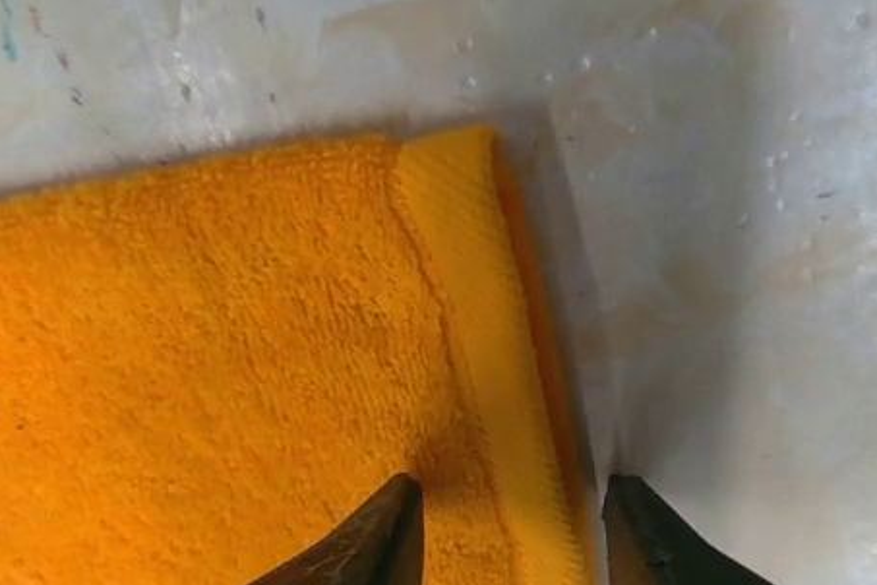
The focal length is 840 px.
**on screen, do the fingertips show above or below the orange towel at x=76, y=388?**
below

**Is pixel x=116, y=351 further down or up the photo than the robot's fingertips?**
up

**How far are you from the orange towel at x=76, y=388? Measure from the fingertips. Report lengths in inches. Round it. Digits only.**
3

